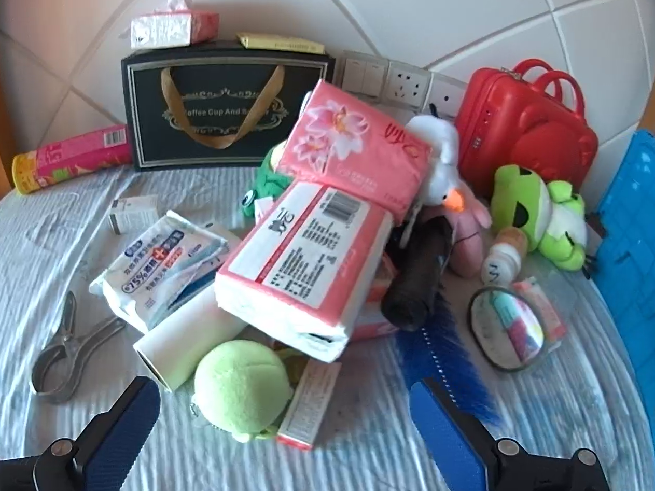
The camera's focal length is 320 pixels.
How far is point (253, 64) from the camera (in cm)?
32.8
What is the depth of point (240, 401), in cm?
19.5
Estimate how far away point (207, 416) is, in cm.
20.1
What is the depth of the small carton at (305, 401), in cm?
23.8
